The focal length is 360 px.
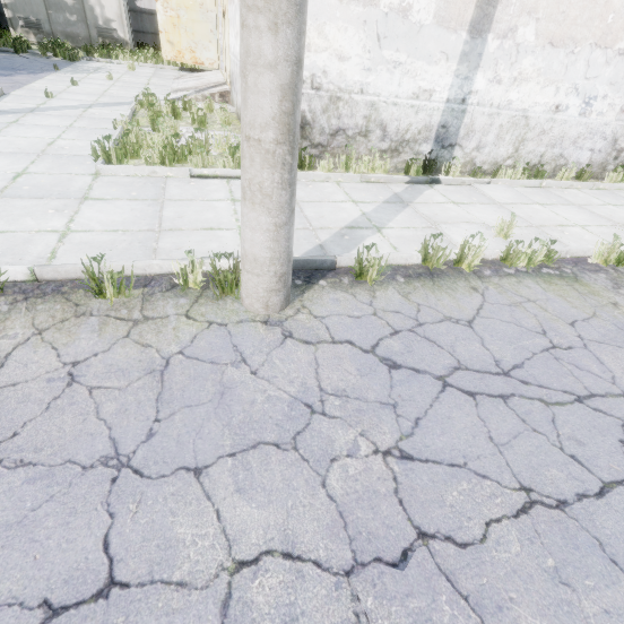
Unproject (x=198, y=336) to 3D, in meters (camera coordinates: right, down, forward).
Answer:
(-0.98, 0.21, 3.15)

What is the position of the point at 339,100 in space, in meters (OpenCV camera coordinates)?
(0.52, -3.88, 6.71)

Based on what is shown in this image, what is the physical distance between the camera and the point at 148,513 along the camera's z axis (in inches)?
78.3

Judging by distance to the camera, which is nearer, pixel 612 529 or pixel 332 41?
pixel 612 529

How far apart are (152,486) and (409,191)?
6.48 meters

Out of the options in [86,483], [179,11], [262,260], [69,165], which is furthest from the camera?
[179,11]

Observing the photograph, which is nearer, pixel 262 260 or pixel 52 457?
pixel 52 457

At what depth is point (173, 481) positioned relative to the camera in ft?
7.03

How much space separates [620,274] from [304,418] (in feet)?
17.1

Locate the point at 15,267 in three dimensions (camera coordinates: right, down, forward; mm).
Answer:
(-2743, -409, 3431)

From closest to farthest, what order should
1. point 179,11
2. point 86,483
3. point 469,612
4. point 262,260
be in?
1. point 469,612
2. point 86,483
3. point 262,260
4. point 179,11

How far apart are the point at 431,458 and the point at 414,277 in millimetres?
2418

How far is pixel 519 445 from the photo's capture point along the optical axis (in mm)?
2570

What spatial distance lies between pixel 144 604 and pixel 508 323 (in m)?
3.75

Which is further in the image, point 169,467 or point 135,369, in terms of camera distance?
point 135,369

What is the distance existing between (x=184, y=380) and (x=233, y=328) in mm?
691

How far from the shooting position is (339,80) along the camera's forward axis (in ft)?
21.4

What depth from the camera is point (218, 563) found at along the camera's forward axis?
1.83 m

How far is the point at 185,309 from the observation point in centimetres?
343

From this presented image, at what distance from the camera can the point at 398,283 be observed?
4201 mm

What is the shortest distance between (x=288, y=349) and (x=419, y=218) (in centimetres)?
384

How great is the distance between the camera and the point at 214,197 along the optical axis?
565 cm

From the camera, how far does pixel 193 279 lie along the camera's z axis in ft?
12.0
